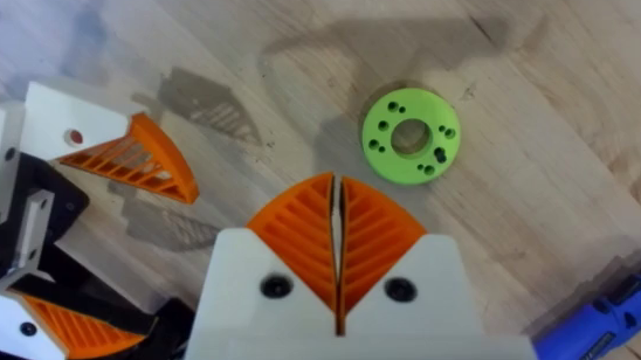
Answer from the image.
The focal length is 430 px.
* **the point at [184, 193] camera depth:** 0.252 metres.
* **the point at [429, 140] camera depth:** 0.391 metres.
* **the point at [21, 270] camera depth:** 0.285 metres.
* **the point at [372, 105] camera depth:** 0.395 metres.
